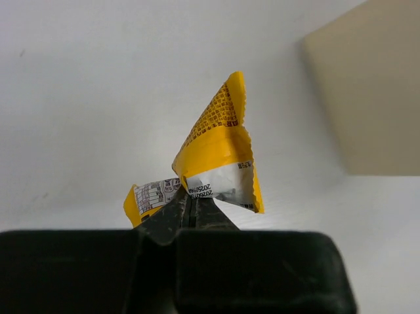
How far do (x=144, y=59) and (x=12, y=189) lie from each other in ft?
0.668

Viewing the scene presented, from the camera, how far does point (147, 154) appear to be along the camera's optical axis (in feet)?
0.999

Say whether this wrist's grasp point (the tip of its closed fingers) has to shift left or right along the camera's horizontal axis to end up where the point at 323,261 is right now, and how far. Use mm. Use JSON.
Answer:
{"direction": "right", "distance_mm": 20}

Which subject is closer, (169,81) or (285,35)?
(169,81)

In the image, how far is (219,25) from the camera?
349mm

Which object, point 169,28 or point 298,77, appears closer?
point 169,28

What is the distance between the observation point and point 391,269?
40.1 cm

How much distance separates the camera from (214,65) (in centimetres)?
34.1

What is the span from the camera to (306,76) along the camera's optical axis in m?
0.376

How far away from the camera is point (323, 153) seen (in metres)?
0.382

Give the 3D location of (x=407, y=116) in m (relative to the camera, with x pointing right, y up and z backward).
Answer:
(0.206, 0.044, -0.260)

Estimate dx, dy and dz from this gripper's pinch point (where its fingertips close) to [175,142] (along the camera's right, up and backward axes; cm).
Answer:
(-3.0, 3.8, -16.6)

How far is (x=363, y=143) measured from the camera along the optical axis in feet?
1.055

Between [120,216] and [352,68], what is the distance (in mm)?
319

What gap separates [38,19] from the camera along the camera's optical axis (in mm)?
282

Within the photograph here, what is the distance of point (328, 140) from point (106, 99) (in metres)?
0.316

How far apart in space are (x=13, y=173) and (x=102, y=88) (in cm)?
12.9

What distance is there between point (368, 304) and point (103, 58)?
19.71 inches

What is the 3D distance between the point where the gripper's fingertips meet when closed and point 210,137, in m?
0.044

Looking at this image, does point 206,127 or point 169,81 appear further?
point 169,81

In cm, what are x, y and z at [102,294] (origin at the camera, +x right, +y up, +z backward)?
(-1.2, -1.6, -3.0)

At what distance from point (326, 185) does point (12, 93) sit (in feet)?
1.351

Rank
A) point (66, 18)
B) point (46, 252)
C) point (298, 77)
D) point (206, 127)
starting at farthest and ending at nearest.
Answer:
1. point (298, 77)
2. point (66, 18)
3. point (206, 127)
4. point (46, 252)

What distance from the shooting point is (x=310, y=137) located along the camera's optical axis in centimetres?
37.7

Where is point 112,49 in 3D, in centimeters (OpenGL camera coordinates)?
(-11.0, 13.0, -30.3)

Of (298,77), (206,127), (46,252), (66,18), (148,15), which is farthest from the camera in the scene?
(298,77)

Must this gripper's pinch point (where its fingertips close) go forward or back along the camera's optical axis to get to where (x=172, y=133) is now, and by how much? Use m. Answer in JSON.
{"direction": "forward", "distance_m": 0.166}
